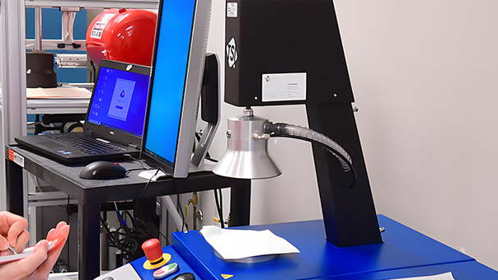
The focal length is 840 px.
the computer monitor at column 178, row 73 to the laptop keyboard at column 88, row 143 dist	0.41m
the laptop computer or the computer monitor in front	the computer monitor
